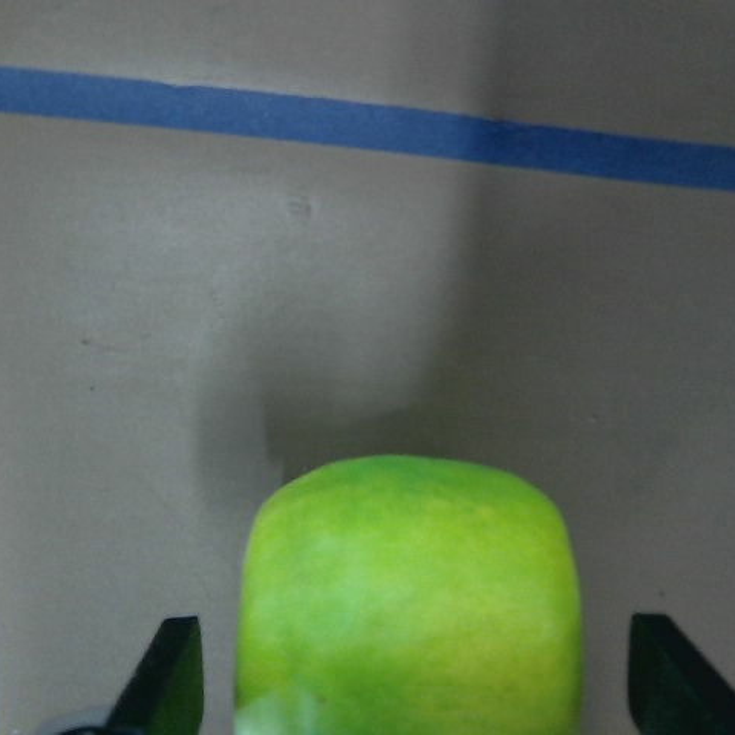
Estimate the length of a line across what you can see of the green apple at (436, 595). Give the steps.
Real span ≈ 6.5 cm
Edges: (241, 595), (579, 595)
Apparent span = 579 - 241 = 338 px
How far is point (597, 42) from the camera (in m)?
0.157
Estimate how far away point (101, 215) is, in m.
0.167
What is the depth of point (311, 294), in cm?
17.3
